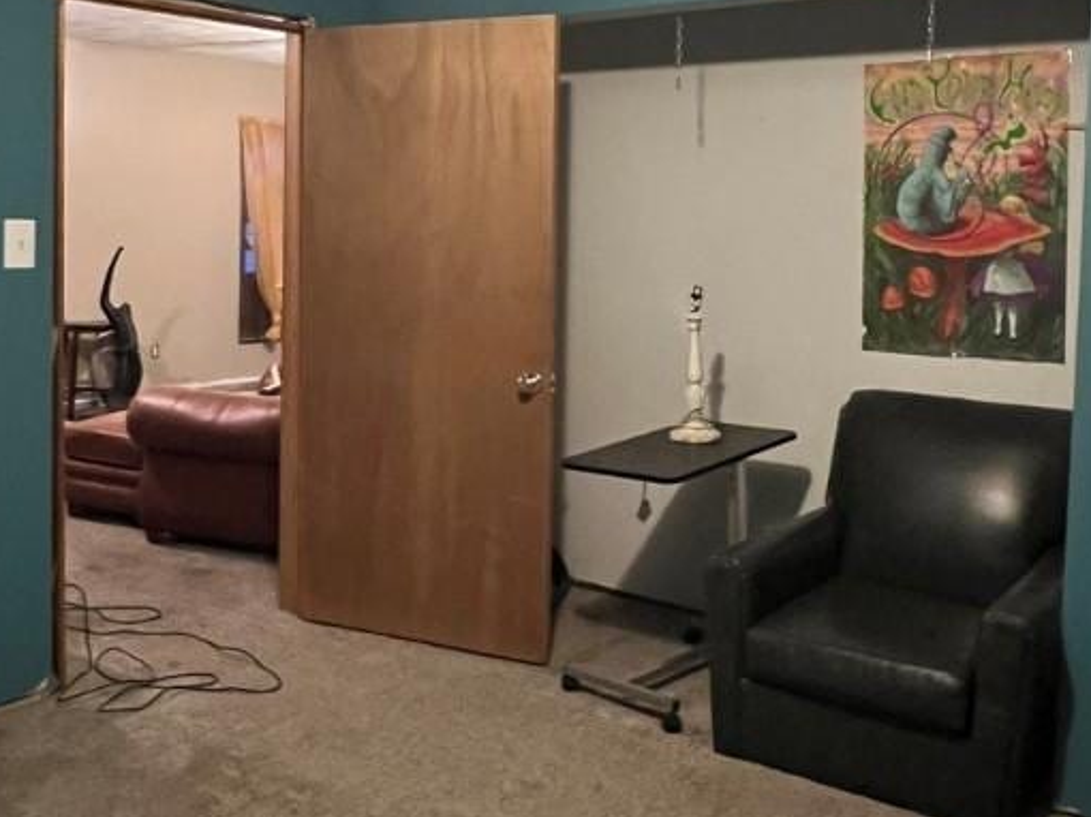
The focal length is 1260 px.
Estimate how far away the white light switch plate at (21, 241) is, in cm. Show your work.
Edges: (19, 217), (19, 270)
True size ≈ 14.4 cm
Apparent size = 270 − 217 = 53 px
Depth = focal length × true size ÷ apparent size = 1260 × 14.4 ÷ 53 = 342.3 cm
